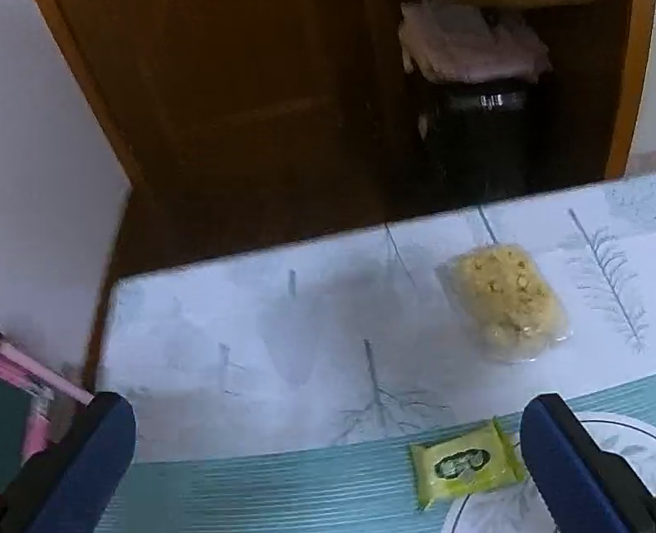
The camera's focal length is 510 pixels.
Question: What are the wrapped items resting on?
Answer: A table with a pale, plant-patterned covering

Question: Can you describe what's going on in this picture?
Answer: A gripper with two dark blue fingertips is held over a table covered with a pale, plant-patterned cloth and a teal ribbed strip. A small yellow-green packet lies partly on a round white mat or plate with a leaf design, and a clear-wrapped pale yellow food item sits farther back. Behind the table are dark brown wooden panels and an open space holding a black container with pale pinkish material above it.

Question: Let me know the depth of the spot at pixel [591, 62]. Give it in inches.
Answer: 31.3

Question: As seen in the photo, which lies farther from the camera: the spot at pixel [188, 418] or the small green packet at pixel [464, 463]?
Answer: spot at pixel [188, 418]

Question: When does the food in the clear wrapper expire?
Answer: I can't tell its expiry date from this photo.

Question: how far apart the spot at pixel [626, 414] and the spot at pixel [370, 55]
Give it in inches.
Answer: 49.8

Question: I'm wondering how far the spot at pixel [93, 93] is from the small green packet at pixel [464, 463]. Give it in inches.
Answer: 56.9

